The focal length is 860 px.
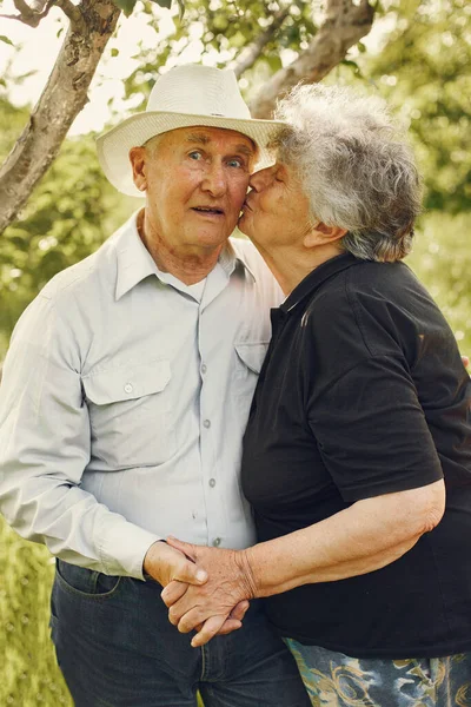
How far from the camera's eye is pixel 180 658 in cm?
243

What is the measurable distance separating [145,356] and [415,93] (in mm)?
9478

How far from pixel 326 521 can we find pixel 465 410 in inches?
19.2

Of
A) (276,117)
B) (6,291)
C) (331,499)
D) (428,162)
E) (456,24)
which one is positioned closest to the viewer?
(331,499)

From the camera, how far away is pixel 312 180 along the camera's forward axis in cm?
236

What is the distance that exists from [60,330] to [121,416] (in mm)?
295

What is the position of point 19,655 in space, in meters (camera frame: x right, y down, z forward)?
(-0.91, 1.28, 3.65)

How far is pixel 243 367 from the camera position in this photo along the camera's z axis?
2596 mm

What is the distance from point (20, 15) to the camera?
101 inches

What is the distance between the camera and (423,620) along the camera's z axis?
219 centimetres

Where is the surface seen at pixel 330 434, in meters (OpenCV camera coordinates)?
(0.23, 0.20, 2.10)

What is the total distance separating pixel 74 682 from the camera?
103 inches

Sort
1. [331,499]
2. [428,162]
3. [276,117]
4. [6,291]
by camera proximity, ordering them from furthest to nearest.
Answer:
1. [428,162]
2. [6,291]
3. [276,117]
4. [331,499]

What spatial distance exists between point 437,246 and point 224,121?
11405 mm

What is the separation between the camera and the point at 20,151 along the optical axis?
300 cm

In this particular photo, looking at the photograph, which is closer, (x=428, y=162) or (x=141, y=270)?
(x=141, y=270)

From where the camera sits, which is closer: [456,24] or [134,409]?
[134,409]

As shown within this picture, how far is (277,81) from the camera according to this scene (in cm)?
402

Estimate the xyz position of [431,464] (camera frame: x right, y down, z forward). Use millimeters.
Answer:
(463, 263, 2041)

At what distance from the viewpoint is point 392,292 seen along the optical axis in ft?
7.17

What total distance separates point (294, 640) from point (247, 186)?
4.34 ft

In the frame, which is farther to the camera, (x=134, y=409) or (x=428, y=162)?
(x=428, y=162)

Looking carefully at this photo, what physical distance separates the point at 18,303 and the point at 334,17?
6321 mm
